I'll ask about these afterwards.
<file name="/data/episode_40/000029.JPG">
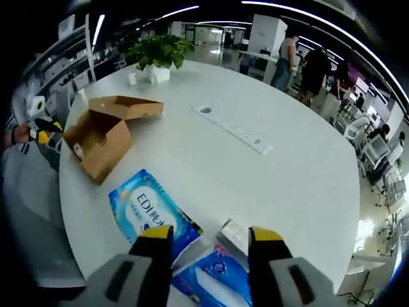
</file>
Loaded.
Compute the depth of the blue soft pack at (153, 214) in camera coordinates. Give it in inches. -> roughly 8.0 inches
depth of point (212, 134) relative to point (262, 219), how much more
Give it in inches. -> roughly 5.3 inches
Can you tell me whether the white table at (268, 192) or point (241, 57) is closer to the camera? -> the white table at (268, 192)
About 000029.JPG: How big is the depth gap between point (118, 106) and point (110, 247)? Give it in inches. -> roughly 9.2 inches
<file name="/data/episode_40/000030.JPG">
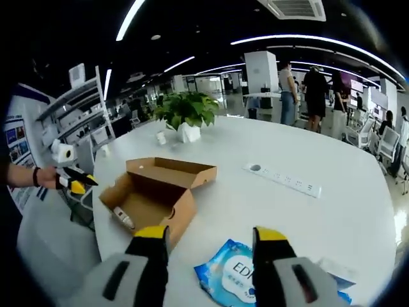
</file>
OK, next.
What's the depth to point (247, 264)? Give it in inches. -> roughly 7.3 inches
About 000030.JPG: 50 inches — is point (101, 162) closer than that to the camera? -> yes
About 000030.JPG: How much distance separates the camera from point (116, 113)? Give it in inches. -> roughly 162.4 inches
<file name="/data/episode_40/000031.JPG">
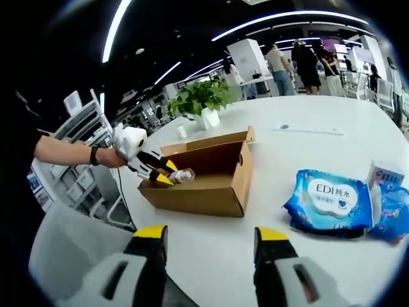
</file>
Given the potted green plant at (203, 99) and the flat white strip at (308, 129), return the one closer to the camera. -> the flat white strip
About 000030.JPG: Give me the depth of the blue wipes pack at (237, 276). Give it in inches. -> roughly 6.6 inches
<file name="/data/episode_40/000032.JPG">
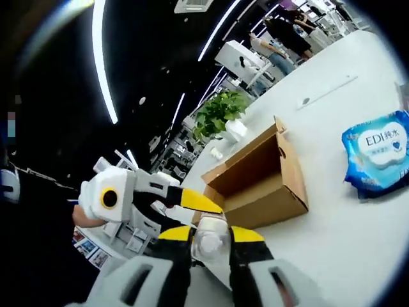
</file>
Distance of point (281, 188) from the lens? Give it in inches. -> roughly 6.3 inches
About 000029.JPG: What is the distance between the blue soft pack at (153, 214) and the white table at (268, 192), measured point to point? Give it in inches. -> roughly 9.5 inches
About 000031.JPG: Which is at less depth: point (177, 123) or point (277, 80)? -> point (177, 123)
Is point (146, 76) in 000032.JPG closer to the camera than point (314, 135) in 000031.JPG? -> no
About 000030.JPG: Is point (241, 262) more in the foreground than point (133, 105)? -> yes
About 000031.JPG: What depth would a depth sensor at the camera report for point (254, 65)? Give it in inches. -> roughly 157.8 inches
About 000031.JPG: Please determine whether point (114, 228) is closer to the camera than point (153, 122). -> yes
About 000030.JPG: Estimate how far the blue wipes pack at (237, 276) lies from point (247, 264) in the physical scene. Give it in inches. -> roughly 1.1 inches
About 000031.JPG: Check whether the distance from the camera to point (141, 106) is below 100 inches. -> no
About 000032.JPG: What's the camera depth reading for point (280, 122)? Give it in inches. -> roughly 12.3 inches
